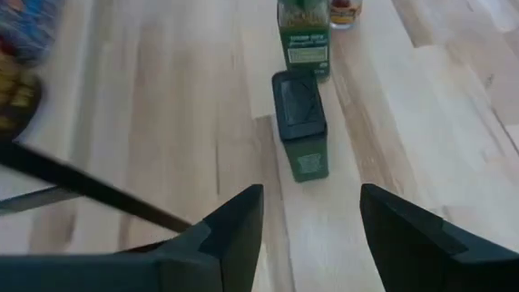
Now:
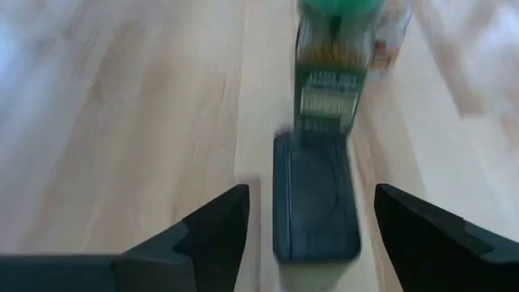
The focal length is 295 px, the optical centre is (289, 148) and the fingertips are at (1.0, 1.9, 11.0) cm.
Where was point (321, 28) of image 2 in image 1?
[291, 3]
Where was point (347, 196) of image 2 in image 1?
[319, 105]
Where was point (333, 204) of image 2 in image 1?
[309, 108]
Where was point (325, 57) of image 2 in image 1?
[298, 22]
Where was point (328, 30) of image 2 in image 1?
[296, 4]
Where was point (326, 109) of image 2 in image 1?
[307, 59]
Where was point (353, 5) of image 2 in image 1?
out of view
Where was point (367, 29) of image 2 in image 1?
[322, 0]
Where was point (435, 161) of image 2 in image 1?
[394, 84]
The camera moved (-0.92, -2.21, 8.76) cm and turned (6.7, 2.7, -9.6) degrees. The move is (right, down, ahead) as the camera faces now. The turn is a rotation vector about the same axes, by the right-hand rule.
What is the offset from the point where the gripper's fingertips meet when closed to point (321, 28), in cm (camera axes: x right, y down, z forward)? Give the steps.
Same point in image 1: (291, 3)
Lens distortion: small
With the camera's turn undone = (291, 3) rotated by (-6.7, -2.7, 9.6) degrees = (298, 45)
Shift in x = 298 - 321 = -23 px
Pixels from centre = 298 - 289 = 9 px
Depth = (focal length · move right - pixels from centre · move ahead) / shift = (295 · (-0.92) - 9 · 8.76) / (-23) = (-271.4 - 78.84) / (-23) = -350.24 / (-23) = 15.2 cm
Right of the camera = (x - centre x) · depth / focal length = (321 - 289) · 15.2 / 295 = 1.6 cm
Down from the camera = (y - centre y) · depth / focal length = (28 - 148) · 15.2 / 295 = -6.2 cm
Offset = (right, down, depth) - fingertips = (1.6, -6.2, 15.2) - (1.0, 1.9, 11.0) = (0.6, -8.1, 4.2) cm
Is that point where the fingertips would close? no
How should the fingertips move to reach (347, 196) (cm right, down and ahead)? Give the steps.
Same point in image 1: (319, 105)
Lens distortion: small
With the camera's turn undone = (319, 105) rotated by (-6.7, -2.7, 9.6) degrees = (309, 144)
Shift in y = 144 - 196 = -52 px
Pixels from centre = 144 - 148 = -4 px
Depth = (focal length · move down - pixels from centre · move ahead) / shift = (295 · (-2.21) - (-4) · 8.76) / (-52) = (-651.95 - (-35.04)) / (-52) = -616.91 / (-52) = 11.9 cm
Right of the camera = (x - centre x) · depth / focal length = (347 - 289) · 11.9 / 295 = 2.3 cm
Down from the camera = (y - centre y) · depth / focal length = (196 - 148) · 11.9 / 295 = 1.9 cm
Offset = (right, down, depth) - fingertips = (2.3, 1.9, 11.9) - (1.0, 1.9, 11.0) = (1.3, 0.0, 0.9) cm
Is that point where the fingertips would close? maybe
